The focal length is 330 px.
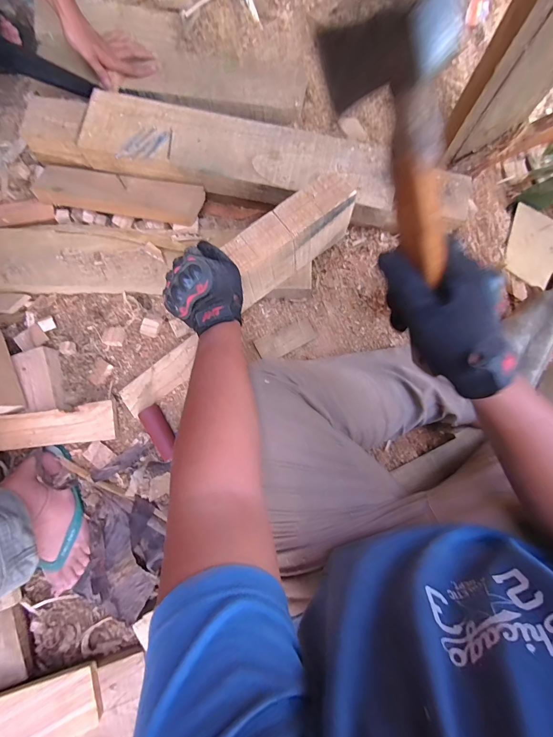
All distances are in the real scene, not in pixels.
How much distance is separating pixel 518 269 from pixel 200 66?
2.631 ft

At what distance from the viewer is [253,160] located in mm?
590

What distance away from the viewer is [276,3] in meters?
0.788

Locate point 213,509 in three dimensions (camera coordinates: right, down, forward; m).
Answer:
(-0.056, 0.125, 0.295)

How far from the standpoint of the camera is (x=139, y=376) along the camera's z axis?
64.5 cm

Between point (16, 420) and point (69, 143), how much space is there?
519 millimetres

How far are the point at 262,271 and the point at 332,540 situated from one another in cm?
40.0

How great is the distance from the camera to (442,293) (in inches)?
10.99

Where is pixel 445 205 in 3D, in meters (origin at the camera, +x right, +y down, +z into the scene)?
(0.315, -0.303, 0.617)

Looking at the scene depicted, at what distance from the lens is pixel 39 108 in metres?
0.632

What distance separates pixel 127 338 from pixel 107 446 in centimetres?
21.2

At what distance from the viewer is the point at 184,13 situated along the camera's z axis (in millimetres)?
734

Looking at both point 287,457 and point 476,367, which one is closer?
point 476,367

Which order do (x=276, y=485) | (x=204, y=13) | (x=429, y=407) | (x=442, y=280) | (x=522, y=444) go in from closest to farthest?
(x=442, y=280) < (x=522, y=444) < (x=276, y=485) < (x=429, y=407) < (x=204, y=13)

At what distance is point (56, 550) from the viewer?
0.595 meters

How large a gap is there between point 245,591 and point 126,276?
0.577 m

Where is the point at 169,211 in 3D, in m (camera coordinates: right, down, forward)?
(-0.198, -0.290, 0.615)

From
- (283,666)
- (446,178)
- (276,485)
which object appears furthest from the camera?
(446,178)

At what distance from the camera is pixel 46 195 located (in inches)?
25.55

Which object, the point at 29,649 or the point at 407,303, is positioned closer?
the point at 407,303

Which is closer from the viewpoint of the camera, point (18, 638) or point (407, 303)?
point (407, 303)

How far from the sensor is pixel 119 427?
633 millimetres

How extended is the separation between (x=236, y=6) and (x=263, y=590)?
1.132 meters
